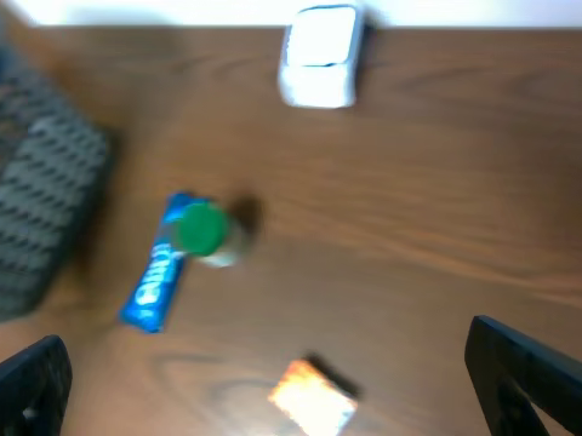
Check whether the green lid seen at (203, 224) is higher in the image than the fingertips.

yes

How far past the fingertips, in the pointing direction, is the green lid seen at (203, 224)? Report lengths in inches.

about 14.3 inches

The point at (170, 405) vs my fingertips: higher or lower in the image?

lower

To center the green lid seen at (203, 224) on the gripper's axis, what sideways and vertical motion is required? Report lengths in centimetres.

6.9 centimetres left and 13.9 centimetres down

